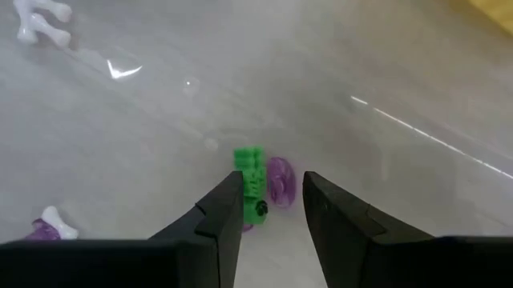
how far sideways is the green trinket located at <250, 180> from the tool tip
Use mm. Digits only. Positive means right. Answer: -12
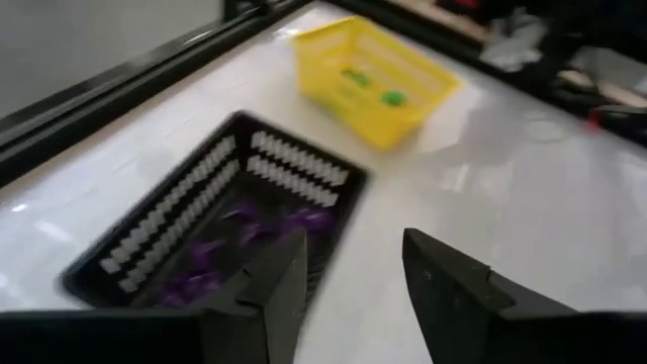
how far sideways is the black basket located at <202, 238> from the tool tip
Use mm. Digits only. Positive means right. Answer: -97
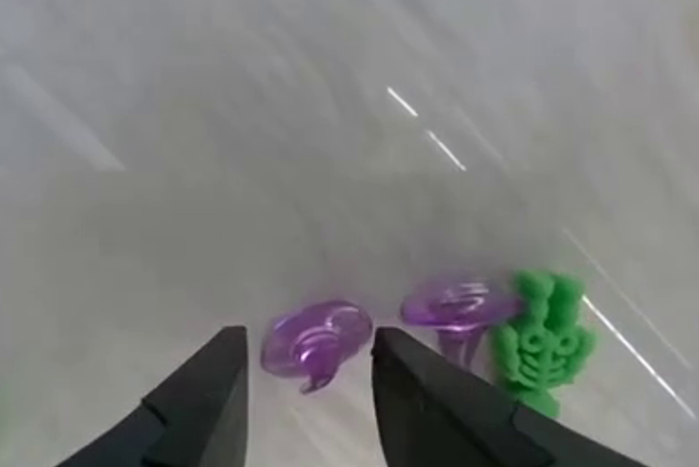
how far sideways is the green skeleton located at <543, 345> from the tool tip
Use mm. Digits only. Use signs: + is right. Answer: 42
